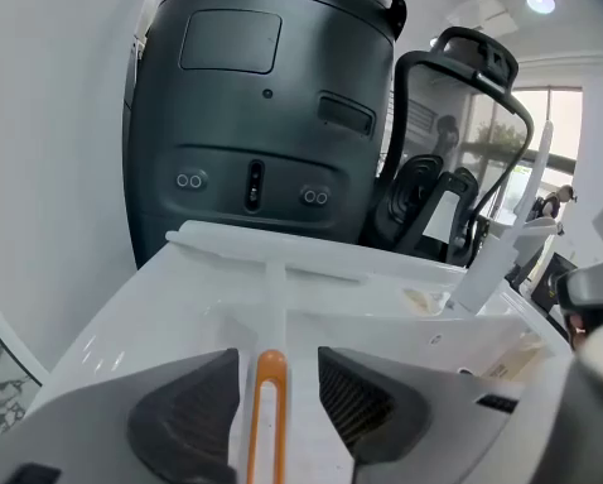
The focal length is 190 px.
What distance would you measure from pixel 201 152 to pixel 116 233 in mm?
194

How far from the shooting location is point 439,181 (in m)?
0.524

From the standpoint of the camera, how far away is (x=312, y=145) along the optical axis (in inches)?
12.56

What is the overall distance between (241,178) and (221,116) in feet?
0.357

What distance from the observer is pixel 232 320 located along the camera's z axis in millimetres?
146

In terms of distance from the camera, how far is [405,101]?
457mm

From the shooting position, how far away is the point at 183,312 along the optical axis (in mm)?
128

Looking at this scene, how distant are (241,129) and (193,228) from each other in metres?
0.184

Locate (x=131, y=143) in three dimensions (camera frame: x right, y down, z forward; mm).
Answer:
(-301, -189, 250)

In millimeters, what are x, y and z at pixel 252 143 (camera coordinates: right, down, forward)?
(-77, -165, 293)

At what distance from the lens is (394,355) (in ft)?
0.624

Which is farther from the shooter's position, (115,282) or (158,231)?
(158,231)

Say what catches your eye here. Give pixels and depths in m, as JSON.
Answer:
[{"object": "large dark rounded housing", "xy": [254, 102], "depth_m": 0.267}]

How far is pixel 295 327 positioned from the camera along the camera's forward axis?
0.162 m

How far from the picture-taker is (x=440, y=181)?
52.0 centimetres

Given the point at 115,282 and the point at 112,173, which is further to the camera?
the point at 115,282

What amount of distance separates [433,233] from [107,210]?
78.7cm

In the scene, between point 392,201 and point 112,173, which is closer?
point 112,173
